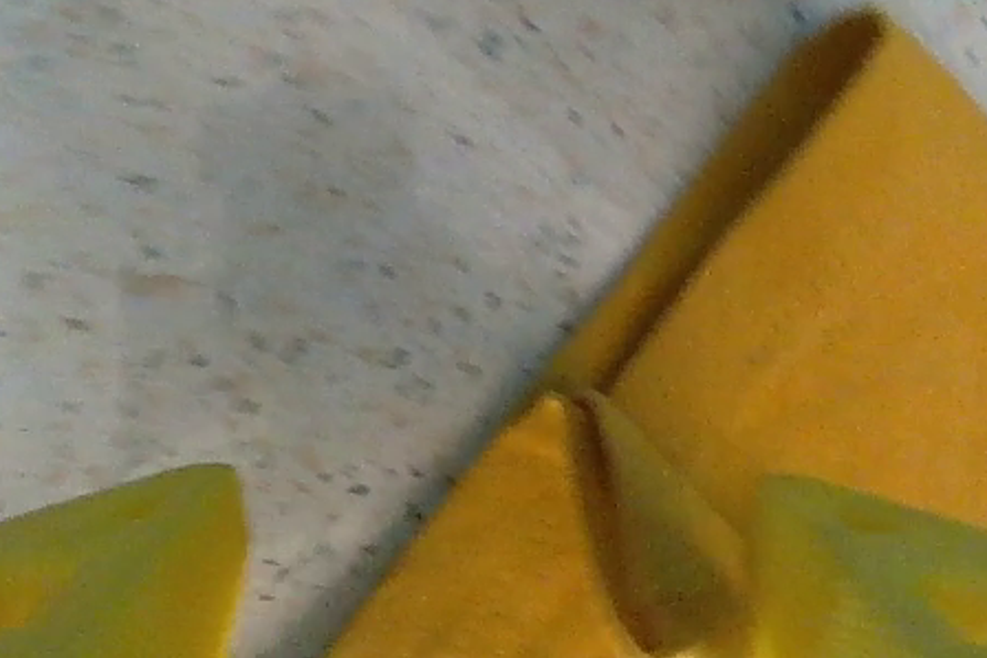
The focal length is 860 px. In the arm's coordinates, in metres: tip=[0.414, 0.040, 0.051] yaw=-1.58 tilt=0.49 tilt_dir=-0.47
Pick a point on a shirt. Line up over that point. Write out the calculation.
Shirt: at (924, 315)
Going straight down, the gripper lands at: (435, 418)
Offset right in the picture ~ 0.083 m
Offset up in the picture ~ 0.014 m
Picture right, in the arm's axes = (cos(yaw), sin(yaw)) = (cos(-1.58), sin(-1.58)) = (-0.009, -1.000)
Picture up, in the arm's axes = (-sin(yaw), cos(yaw)) = (1.000, -0.009)
Move = offset right * picture right + offset up * picture up = 0.083 * (-0.009, -1.000) + 0.014 * (1.000, -0.009) = (0.013, -0.083) m
New position = tip + move = (0.414, 0.040) + (0.013, -0.083) = (0.427, -0.043) m
Length of the move = sqrt(0.013**2 + (-0.083)**2) = 0.084 m
Lined up before the move (within 0.02 m)? 0.084 >= 0.02, so no
